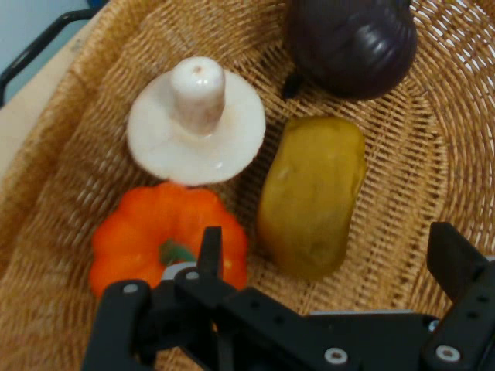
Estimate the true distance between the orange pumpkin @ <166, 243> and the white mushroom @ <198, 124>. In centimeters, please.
6.5 centimeters
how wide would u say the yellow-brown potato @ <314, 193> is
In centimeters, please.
4.8 centimeters
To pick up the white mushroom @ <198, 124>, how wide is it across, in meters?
0.078 meters
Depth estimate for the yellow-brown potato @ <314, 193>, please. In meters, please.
0.244 meters
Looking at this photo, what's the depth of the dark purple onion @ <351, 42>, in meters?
0.243 meters
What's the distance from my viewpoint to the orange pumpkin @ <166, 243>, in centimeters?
22.8 centimeters
